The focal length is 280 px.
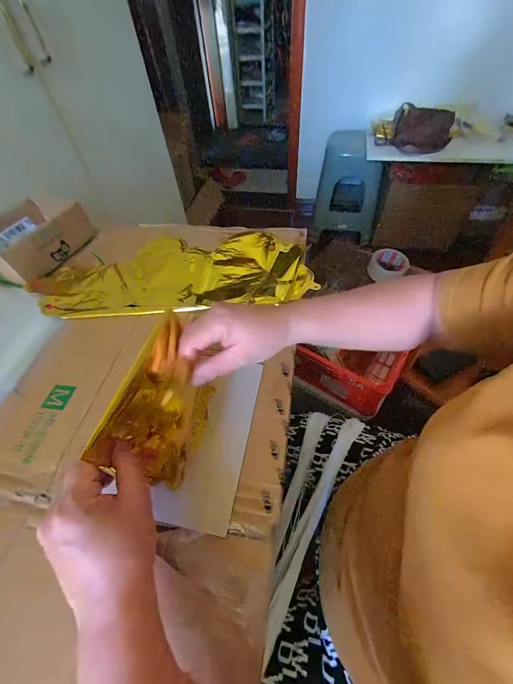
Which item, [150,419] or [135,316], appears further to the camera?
[135,316]

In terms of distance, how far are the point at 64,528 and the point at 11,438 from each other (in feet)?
0.76

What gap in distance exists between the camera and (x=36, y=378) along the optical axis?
390 millimetres

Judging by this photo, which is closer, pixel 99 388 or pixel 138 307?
pixel 99 388

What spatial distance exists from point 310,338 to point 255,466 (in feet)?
0.49

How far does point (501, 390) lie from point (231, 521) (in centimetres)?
25.0

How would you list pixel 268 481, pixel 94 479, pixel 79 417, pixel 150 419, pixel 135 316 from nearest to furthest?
1. pixel 94 479
2. pixel 150 419
3. pixel 268 481
4. pixel 79 417
5. pixel 135 316

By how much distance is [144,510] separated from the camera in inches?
8.32

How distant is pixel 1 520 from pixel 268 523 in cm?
26.9

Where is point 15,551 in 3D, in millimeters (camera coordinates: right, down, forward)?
(-228, 199, 265)

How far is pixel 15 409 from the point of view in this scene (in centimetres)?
36.3

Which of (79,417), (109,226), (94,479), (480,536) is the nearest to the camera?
(480,536)

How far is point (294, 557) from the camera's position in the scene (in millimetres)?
430

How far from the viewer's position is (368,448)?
0.47 m

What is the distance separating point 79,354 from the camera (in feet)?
1.33

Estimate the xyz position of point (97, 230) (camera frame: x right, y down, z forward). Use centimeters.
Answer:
(-32.5, -22.8, 57.1)

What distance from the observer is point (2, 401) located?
376mm

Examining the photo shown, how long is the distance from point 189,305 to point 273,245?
208mm

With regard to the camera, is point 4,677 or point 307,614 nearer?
point 4,677

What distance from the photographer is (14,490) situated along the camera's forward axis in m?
0.30

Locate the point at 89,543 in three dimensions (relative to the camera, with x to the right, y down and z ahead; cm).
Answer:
(-10.9, 13.2, 18.4)

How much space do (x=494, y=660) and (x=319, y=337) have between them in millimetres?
236

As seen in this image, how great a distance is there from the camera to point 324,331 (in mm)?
303
